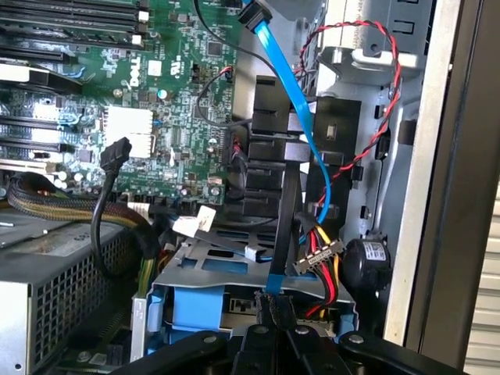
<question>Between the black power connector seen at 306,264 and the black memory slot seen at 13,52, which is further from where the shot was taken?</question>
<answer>black memory slot</answer>
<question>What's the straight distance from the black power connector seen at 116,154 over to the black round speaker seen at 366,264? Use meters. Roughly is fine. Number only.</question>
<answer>0.18</answer>
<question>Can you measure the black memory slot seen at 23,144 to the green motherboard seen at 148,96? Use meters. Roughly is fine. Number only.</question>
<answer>0.13</answer>
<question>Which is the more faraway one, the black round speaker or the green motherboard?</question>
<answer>green motherboard</answer>
